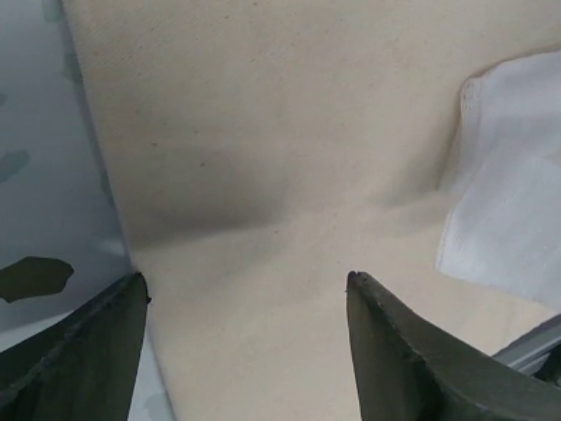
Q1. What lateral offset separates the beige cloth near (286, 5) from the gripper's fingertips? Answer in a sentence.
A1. Centering the tool tip on the beige cloth calls for a sideways translation of 0.4 in right.

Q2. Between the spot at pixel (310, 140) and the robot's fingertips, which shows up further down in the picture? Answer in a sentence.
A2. The robot's fingertips are further down in the picture.

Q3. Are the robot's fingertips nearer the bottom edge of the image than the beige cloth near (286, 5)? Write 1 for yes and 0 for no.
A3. 1.

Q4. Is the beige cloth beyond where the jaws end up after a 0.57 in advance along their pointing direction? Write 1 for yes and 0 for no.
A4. 1

